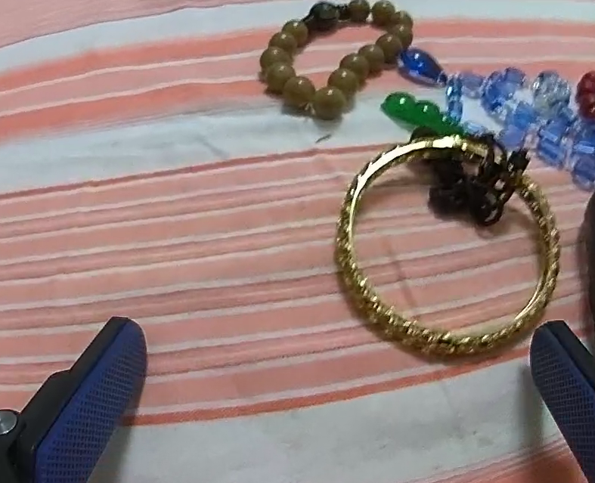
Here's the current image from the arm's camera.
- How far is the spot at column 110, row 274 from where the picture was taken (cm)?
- I'd estimate 12.9 cm.
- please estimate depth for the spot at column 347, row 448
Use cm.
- Estimated at 10.4 cm.
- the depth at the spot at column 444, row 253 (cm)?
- 13.2 cm from the camera.
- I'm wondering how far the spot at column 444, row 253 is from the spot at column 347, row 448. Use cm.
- They're about 6.2 cm apart.
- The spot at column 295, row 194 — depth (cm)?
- 14.4 cm from the camera.
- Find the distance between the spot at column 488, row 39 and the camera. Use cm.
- Around 19.1 cm.
